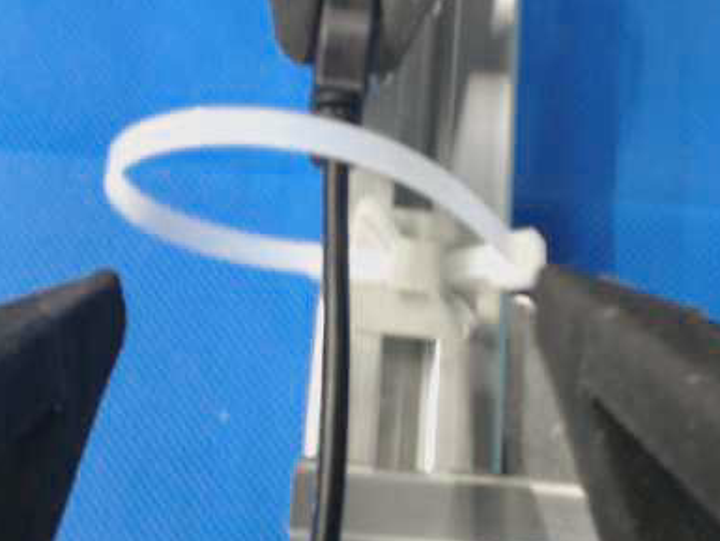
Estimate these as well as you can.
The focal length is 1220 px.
Q: Work out how far point (472,470) is from the camera's viewpoint. No need to be exact. Say it as you would aloud.
A: eighteen centimetres
Q: Which is farther out, point (498,386) or point (221,309)?
A: point (221,309)
Q: What's the length of the vector from point (504,261) to point (535,47)? No need to be exact. Say it as you would aloud.
A: seven centimetres
Q: camera to point (199,379) distance pls
No need to be exact. Say it as you would aloud.
A: twenty-one centimetres
Q: Is the gap between the camera and point (504,261) smaller than 40 centimetres?
A: yes
